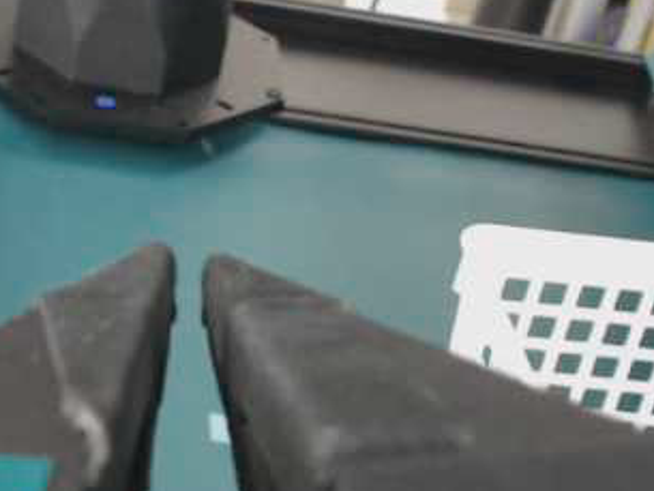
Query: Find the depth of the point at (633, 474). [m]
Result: About 0.088 m.
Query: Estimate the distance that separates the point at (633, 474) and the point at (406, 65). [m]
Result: About 0.892 m.
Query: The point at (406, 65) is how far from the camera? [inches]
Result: About 38.1 in.
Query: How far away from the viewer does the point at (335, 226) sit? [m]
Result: About 0.758 m.
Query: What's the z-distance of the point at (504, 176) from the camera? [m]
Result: About 0.854 m.
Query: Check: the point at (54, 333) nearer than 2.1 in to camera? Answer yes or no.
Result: No.
